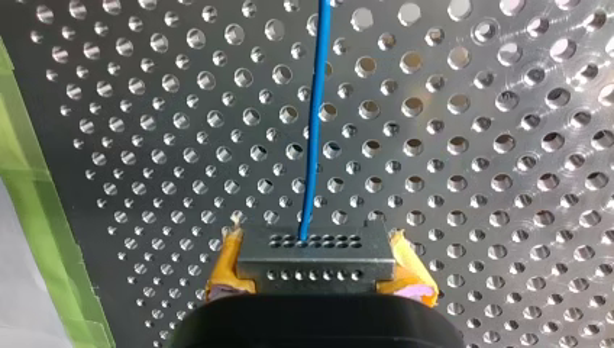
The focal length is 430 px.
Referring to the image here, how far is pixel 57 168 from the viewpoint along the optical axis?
269 millimetres

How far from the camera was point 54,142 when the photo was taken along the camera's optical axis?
0.259m

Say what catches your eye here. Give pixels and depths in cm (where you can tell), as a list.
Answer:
- thin blue cable [314,131]
- perforated metal table [465,145]: 20.7 cm
- grey rectangular connector [316,251]: 12.5 cm

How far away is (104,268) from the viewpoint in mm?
301

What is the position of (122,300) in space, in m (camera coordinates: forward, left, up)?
(0.313, 0.133, -0.082)

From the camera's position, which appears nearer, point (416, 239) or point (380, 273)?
point (380, 273)

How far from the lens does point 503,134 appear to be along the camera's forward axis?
199 millimetres

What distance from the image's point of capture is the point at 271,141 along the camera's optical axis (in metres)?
0.227

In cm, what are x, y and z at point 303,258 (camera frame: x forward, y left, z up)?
(12.1, 0.2, -2.0)

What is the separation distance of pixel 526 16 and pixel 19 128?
275 millimetres

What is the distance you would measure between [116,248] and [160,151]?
8.6 cm

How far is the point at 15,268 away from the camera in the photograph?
328 mm

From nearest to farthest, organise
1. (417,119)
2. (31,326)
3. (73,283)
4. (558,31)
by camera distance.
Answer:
1. (558,31)
2. (417,119)
3. (73,283)
4. (31,326)

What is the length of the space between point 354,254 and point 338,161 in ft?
0.346

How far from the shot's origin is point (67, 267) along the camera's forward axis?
12.17 inches

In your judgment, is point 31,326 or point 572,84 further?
point 31,326

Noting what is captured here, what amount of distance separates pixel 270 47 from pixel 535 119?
124 millimetres

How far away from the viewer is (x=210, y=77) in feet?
0.719
